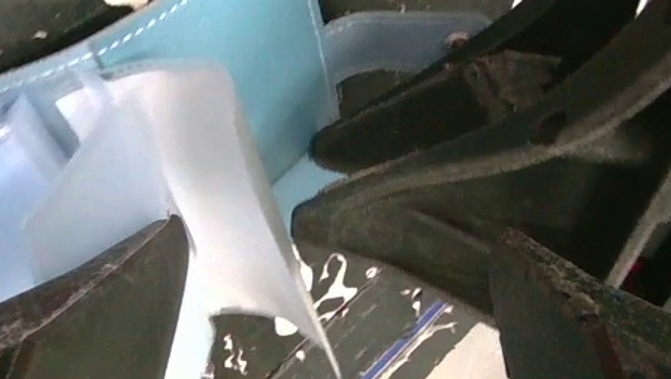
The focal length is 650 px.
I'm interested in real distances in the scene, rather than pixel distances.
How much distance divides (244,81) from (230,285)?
55 millimetres

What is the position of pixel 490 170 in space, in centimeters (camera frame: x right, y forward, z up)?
(3.4, 14.0, 0.4)

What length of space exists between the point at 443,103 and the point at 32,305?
0.394 feet

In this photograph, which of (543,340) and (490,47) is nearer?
(543,340)

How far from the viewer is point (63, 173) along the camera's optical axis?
135 millimetres

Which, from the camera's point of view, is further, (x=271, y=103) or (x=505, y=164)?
(x=271, y=103)

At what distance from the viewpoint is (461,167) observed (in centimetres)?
14.5

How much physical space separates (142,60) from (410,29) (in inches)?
3.28

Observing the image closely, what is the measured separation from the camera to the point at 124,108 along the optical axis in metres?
0.14

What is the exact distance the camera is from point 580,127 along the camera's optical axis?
0.401 feet

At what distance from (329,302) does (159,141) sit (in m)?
0.14

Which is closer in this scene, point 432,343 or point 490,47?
point 490,47

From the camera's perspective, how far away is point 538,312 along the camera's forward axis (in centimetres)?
10.9

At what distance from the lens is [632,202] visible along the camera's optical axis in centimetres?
13.2

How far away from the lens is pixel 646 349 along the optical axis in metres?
0.07

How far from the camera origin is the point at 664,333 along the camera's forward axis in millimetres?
82

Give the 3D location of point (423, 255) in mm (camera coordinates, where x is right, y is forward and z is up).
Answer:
(23, 170, -17)
